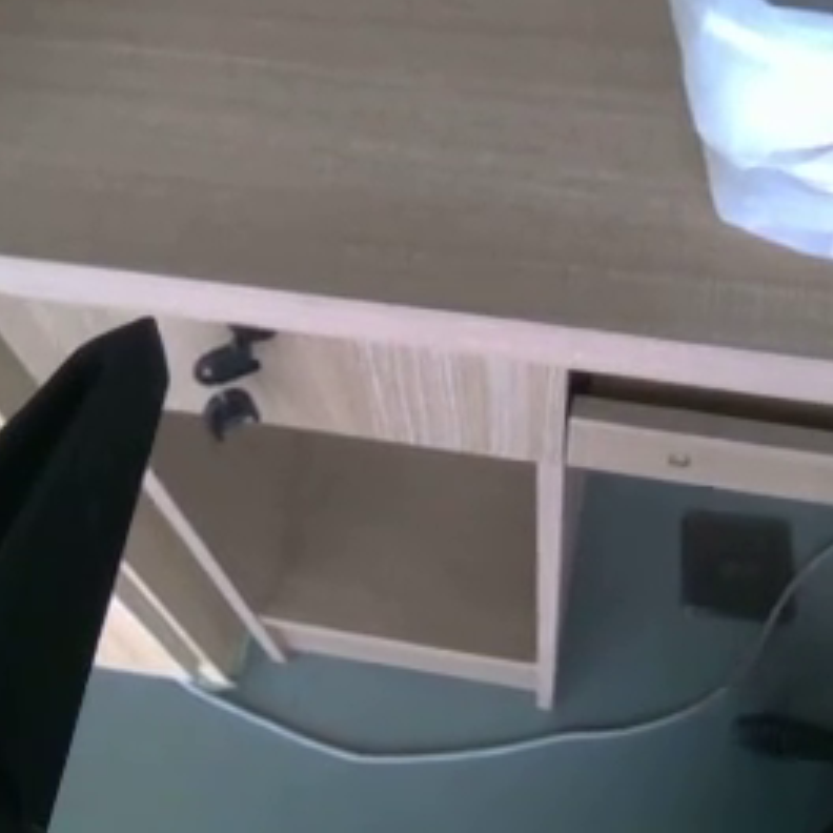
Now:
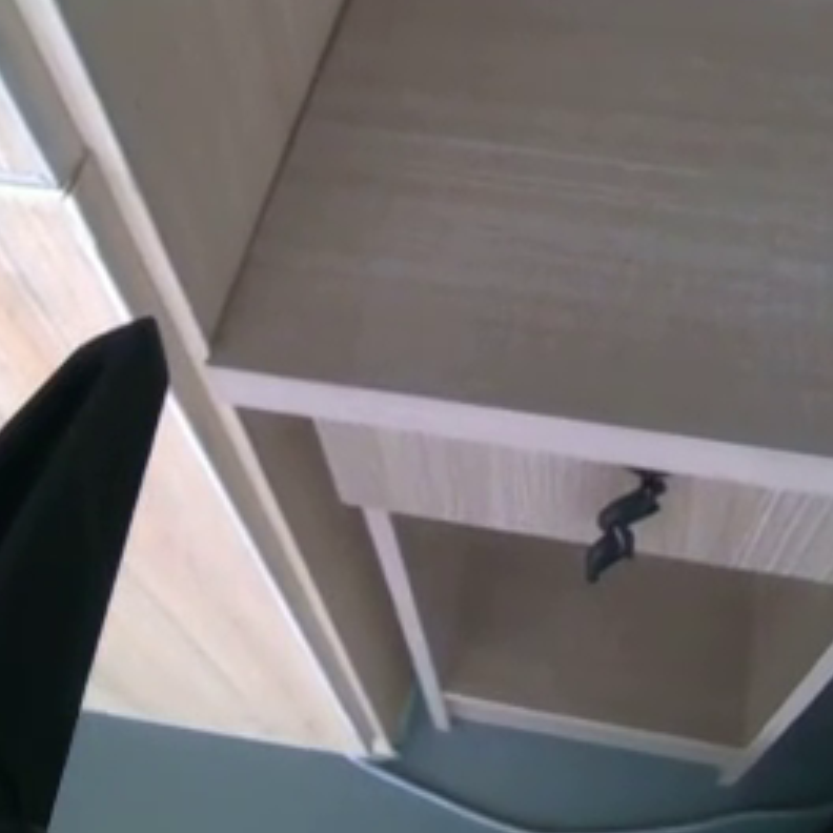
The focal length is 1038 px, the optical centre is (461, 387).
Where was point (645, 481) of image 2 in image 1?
[237, 336]
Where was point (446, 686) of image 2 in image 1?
[262, 610]
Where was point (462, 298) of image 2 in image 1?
[73, 176]
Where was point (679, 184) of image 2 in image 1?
[288, 78]
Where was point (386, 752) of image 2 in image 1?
[220, 681]
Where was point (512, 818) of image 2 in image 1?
[340, 741]
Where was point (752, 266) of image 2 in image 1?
[332, 144]
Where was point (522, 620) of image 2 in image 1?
[342, 549]
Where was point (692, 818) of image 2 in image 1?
[510, 740]
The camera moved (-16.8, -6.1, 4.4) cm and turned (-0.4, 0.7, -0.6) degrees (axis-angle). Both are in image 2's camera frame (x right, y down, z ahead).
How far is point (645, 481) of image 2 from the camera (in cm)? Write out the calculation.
Same point in image 1: (237, 336)
Lens distortion: small
With the camera's turn undone = (237, 336) rotated by (0.4, -0.7, 0.6) degrees = (224, 326)
Shift in x = 224 − 645 = -421 px
Pixels from centre = 224 − 461 = -237 px
Depth = (focal length × move right − pixels from centre × move ahead) / shift = (1038 × (-16.8) − (-237) × 4.4) / (-421) = (-17438.4 − (-1042.8)) / (-421) = -16395.6 / (-421) = 38.9 cm
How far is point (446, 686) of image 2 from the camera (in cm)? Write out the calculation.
Same point in image 1: (262, 610)
Lens distortion: small
With the camera's turn undone = (262, 610) rotated by (0.4, -0.7, 0.6) degrees = (247, 601)
Shift in x = 247 − 446 = -199 px
Pixels from centre = 247 − 461 = -214 px
Depth = (focal length × move right − pixels from centre × move ahead) / shift = (1038 × (-16.8) − (-214) × 4.4) / (-199) = (-17438.4 − (-941.6)) / (-199) = -16496.8 / (-199) = 82.9 cm
